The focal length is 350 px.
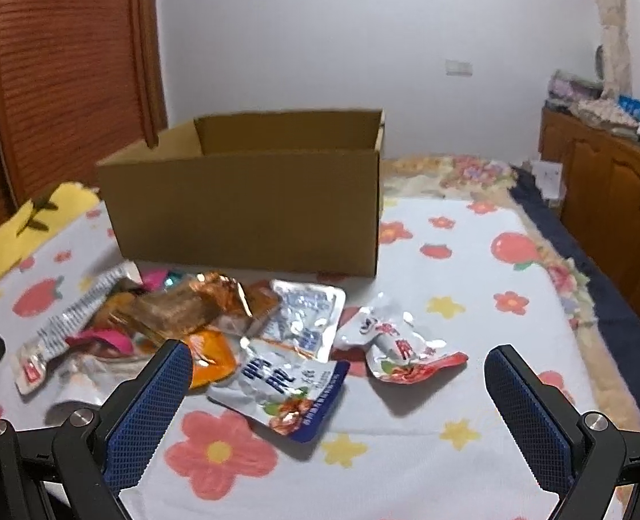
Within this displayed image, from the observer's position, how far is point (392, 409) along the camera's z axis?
8.34 inches

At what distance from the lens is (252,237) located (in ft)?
1.107

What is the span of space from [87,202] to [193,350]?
2.380 ft

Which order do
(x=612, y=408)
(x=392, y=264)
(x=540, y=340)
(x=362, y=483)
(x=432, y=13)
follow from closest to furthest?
(x=362, y=483), (x=540, y=340), (x=392, y=264), (x=612, y=408), (x=432, y=13)

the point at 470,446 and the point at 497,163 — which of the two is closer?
the point at 470,446

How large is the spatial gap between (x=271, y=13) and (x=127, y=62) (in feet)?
3.756

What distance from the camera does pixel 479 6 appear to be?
1.555 meters

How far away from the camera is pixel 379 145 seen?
0.288 m

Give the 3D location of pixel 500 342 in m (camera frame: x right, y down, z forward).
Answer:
(0.142, 0.068, 0.248)

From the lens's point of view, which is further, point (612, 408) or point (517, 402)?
point (612, 408)

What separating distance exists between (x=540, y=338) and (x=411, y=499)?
0.171 metres

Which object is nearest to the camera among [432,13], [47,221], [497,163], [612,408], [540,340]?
[540,340]

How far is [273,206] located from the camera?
31.3 cm

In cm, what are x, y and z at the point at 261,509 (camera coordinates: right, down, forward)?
(-3.4, 13.6, 15.6)

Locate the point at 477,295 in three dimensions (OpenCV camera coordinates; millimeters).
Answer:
(144, 34, 302)

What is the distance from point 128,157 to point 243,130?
0.196 m

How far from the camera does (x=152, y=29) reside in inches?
70.66

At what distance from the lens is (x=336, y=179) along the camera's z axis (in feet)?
0.946

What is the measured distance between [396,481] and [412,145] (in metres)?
2.223

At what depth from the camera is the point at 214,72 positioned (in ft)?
6.706

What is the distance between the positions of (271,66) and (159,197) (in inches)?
79.68

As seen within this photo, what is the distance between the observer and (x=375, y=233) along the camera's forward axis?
1.024 ft

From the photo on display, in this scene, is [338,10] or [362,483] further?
[338,10]
